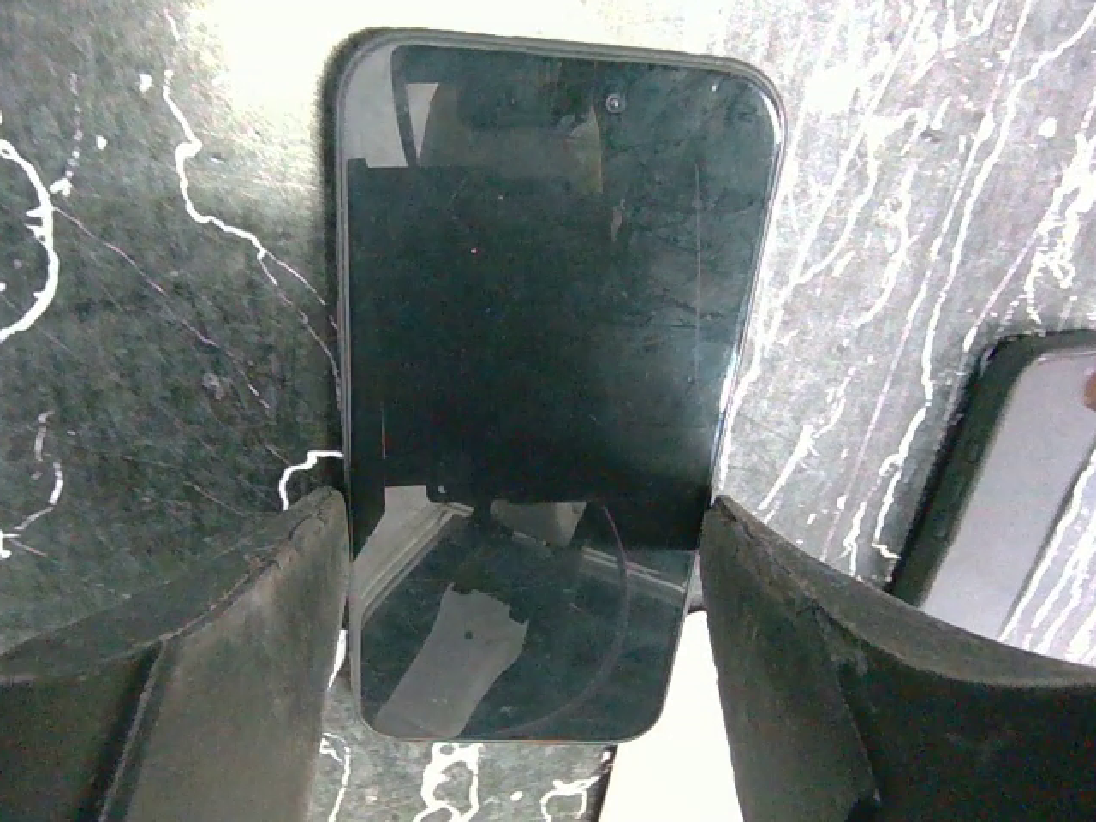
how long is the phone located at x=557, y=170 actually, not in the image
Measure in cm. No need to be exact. 15cm
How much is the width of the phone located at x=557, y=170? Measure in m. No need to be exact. 0.08m
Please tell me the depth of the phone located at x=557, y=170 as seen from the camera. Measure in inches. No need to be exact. 5in
